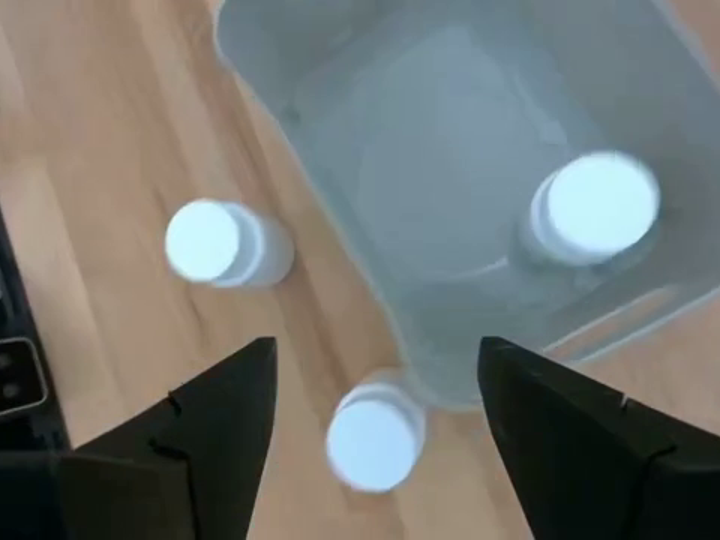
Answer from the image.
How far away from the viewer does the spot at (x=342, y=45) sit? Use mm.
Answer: 265
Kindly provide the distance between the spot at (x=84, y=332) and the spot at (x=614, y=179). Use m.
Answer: 0.293
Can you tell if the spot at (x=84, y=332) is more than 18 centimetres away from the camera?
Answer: yes
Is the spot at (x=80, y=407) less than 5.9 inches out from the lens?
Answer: no
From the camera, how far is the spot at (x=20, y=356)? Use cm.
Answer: 27.9
